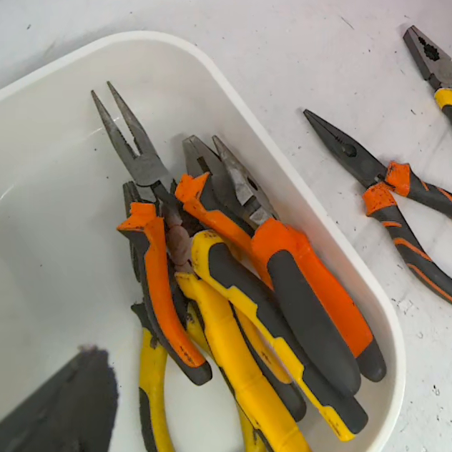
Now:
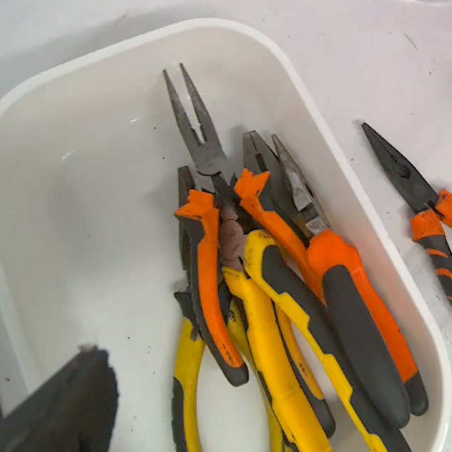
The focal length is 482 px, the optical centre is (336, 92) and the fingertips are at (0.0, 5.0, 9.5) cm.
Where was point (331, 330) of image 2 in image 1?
[279, 314]
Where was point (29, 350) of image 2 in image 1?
out of view
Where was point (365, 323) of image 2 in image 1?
[309, 301]
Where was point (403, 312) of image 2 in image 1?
[353, 285]
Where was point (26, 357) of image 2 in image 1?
out of view
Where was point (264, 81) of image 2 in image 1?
[194, 85]
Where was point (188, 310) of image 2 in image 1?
[145, 320]
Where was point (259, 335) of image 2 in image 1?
[216, 331]
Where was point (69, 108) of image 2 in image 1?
out of view
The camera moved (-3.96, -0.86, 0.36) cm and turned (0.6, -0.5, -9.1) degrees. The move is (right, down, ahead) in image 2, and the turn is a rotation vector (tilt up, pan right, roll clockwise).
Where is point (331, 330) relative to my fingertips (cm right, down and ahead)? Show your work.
Same point in image 1: (279, 314)
Lens distortion: small
Without the rotation = (279, 314) rotated by (-0.6, 0.5, 9.1) degrees = (248, 308)
Shift in x = 248 − 331 = -83 px
Pixels from centre = 248 − 336 = -88 px
Depth = (focal length × move right − pixels from centre × move ahead) ÷ shift = (482 × (-3.96) − (-88) × 0.36) ÷ (-83) = (-1908.72 − (-31.68)) ÷ (-83) = -1877.04 ÷ (-83) = 22.6 cm
Right of the camera ≈ -0.3 cm
Down from the camera ≈ 10.5 cm
From the fingertips = (right, down, depth) − fingertips = (-0.3, 10.5, 22.6) − (0.0, 5.0, 9.5) = (-0.3, 5.5, 13.1) cm
Would closing now pinch that exact spot? no
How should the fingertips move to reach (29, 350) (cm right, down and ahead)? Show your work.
Same point in image 1: out of view, so can't triangulate
Estimated depth ≈ 19.7 cm
Right of the camera ≈ -12.7 cm
Down from the camera ≈ 9.9 cm
From the fingertips = (right, down, depth) − fingertips = (-12.7, 9.9, 19.7) − (0.0, 5.0, 9.5) = (-12.7, 4.9, 10.2) cm
Would closing now pinch that exact spot? no
